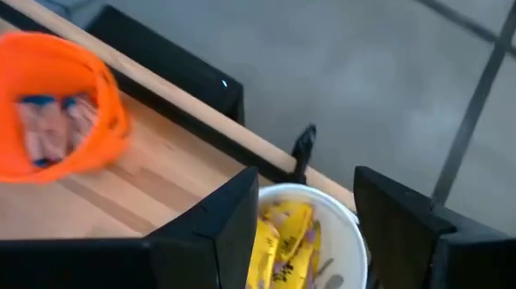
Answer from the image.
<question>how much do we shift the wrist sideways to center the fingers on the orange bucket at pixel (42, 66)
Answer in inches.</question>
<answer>Left by 11.1in.</answer>
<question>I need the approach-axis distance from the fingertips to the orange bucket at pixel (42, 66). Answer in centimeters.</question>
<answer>22.9cm.</answer>
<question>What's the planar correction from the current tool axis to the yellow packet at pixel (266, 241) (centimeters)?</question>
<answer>Left by 2.8cm, down by 15.3cm.</answer>
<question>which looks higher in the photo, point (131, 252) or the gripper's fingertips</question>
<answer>The gripper's fingertips.</answer>
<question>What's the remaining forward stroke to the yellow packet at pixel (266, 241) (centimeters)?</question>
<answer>13.7cm.</answer>
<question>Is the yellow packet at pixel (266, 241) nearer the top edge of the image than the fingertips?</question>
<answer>No.</answer>
